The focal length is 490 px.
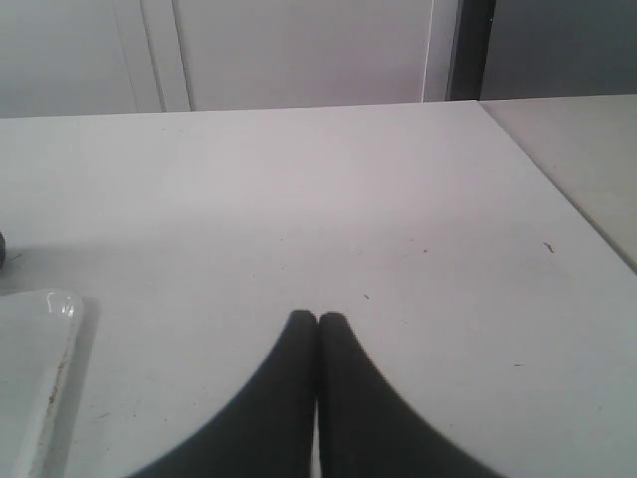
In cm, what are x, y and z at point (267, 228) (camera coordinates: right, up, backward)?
(-4.6, -1.1, -45.6)

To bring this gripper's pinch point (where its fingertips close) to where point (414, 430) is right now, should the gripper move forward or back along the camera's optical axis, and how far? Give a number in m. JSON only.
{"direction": "back", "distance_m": 0.049}

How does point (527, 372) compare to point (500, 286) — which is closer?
point (527, 372)

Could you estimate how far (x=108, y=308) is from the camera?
1.235 feet

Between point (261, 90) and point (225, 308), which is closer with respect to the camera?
point (225, 308)

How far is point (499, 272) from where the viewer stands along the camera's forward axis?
39.1cm

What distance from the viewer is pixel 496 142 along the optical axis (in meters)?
0.58

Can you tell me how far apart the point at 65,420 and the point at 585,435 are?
30.0 centimetres

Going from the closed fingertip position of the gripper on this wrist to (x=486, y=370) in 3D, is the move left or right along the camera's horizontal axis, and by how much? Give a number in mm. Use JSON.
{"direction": "right", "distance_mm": 108}

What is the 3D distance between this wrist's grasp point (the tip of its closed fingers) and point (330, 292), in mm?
261

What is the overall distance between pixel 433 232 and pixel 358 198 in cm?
8.8

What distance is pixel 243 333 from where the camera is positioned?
34.8 centimetres

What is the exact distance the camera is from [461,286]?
1.245 feet

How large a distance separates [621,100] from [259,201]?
54.3 centimetres

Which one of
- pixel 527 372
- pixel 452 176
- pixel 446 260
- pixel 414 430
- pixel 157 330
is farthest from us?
pixel 452 176

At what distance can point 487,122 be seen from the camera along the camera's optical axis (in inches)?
24.94

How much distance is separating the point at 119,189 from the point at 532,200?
42.2cm

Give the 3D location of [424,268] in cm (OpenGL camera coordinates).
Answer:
(8.7, -4.2, -39.9)

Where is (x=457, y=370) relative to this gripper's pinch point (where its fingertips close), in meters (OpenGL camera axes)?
(0.090, -0.066, -0.194)

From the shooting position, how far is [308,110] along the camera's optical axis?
701 mm

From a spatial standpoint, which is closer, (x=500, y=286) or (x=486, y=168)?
(x=500, y=286)

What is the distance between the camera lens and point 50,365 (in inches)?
13.01

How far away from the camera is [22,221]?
0.48 m

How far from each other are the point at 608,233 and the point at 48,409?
0.45m

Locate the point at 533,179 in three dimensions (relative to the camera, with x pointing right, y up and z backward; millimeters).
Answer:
(224, 38, -510)

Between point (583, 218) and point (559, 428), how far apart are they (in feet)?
0.77

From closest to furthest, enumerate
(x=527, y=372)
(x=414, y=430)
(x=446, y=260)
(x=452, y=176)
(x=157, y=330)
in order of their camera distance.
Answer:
1. (x=414, y=430)
2. (x=527, y=372)
3. (x=157, y=330)
4. (x=446, y=260)
5. (x=452, y=176)
